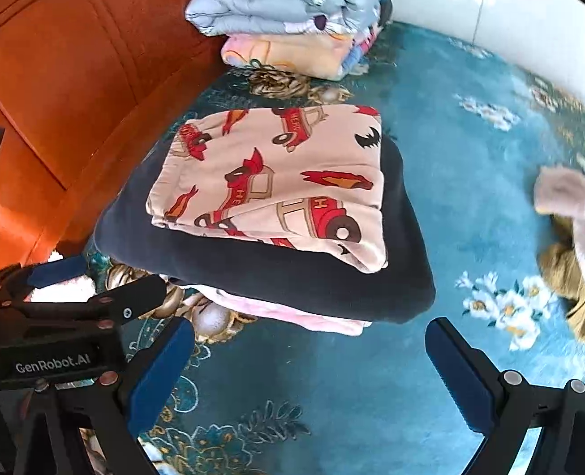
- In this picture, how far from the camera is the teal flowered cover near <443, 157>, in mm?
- roughly 486 mm
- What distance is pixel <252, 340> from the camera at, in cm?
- roughly 36.3 cm
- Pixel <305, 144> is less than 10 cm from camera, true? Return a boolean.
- false
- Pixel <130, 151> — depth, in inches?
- roughly 22.1 in
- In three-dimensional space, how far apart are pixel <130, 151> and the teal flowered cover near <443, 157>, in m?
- roughly 0.710 m
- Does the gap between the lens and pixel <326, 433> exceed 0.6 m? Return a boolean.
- false
